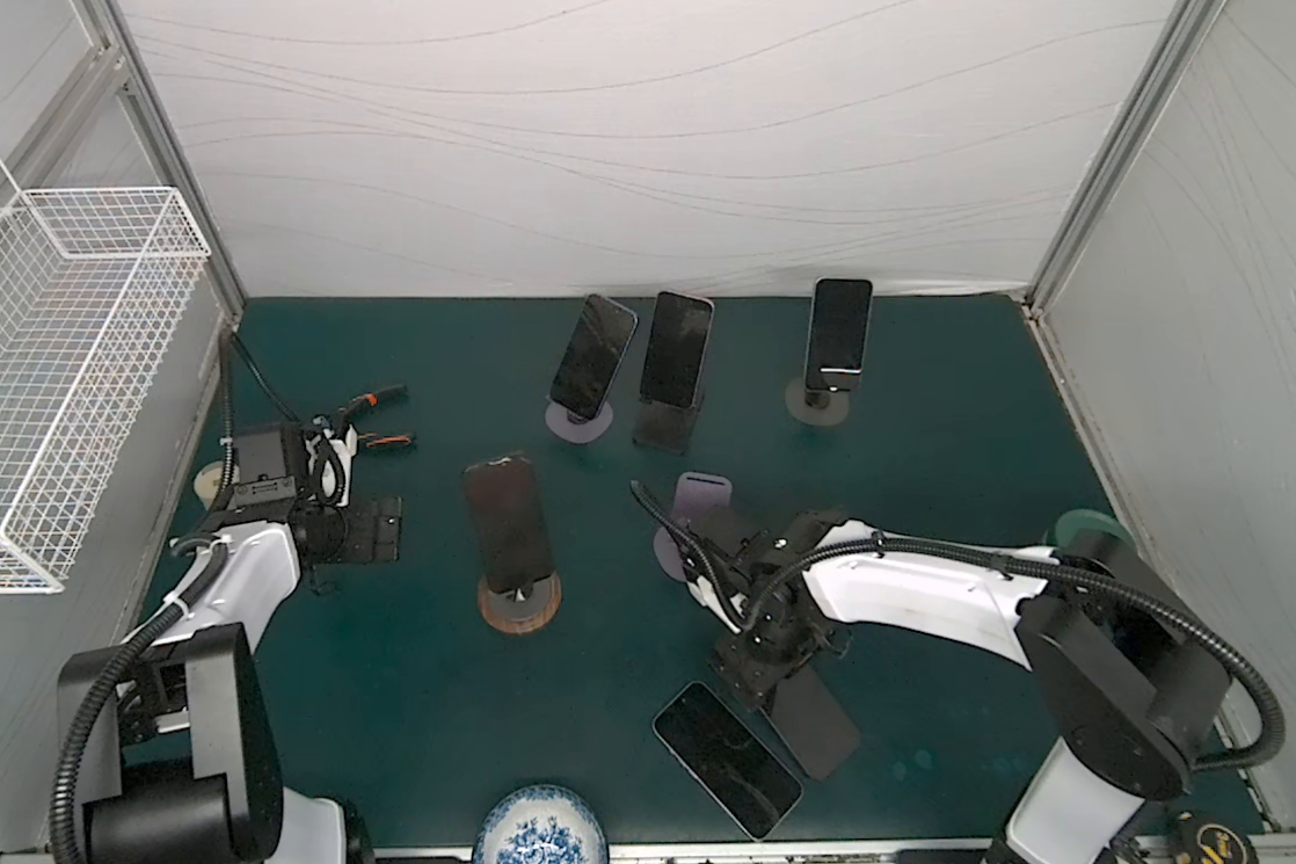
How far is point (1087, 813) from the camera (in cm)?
56.7
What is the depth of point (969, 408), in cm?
112.4
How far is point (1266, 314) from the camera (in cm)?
86.2
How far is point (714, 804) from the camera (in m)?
0.804
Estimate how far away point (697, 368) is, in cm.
103.5
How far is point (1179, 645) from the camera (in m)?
0.495
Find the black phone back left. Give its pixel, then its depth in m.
(588, 368), 1.297 m
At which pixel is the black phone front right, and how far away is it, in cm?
(752, 785), 104.9 cm
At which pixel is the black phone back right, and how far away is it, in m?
(842, 317), 1.053 m
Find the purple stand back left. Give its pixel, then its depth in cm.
(568, 426), 110.6 cm
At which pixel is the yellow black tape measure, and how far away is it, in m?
(1211, 854), 0.754 m
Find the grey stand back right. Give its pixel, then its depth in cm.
(813, 406), 112.9 cm
